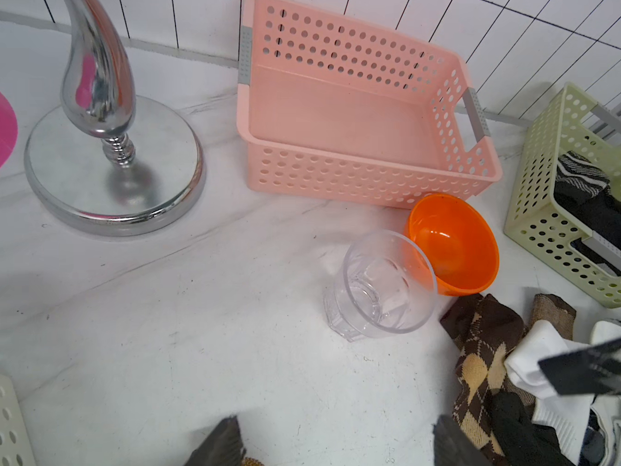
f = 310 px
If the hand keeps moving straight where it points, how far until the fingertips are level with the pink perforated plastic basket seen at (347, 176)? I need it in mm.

Only counting the approach direction, the pink perforated plastic basket seen at (347, 176) is forward of the fingertip plane by 265 mm.

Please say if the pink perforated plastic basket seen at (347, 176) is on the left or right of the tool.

Compared with the jaws, the pink perforated plastic basket seen at (347, 176) is off to the right.

